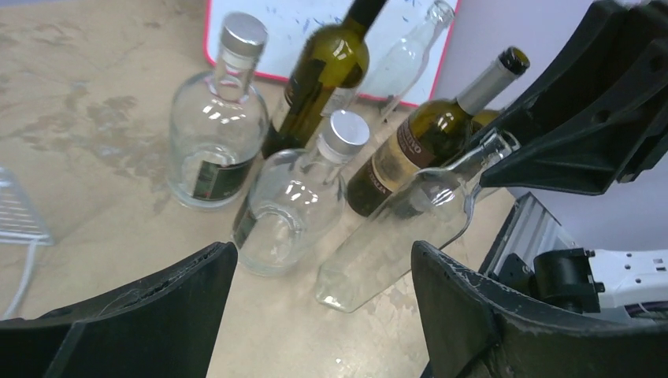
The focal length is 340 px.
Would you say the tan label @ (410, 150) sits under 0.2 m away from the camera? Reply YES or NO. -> NO
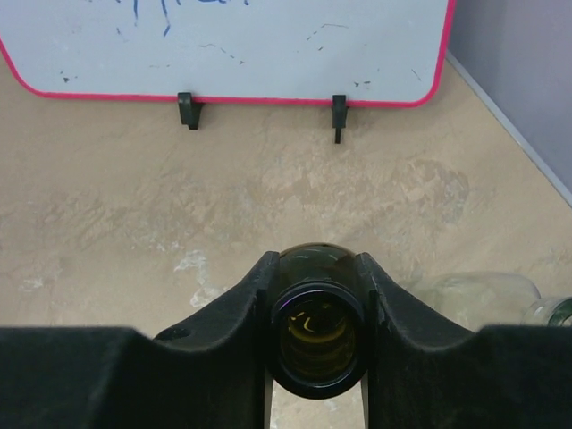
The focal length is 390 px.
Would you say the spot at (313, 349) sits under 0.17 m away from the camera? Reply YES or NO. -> YES
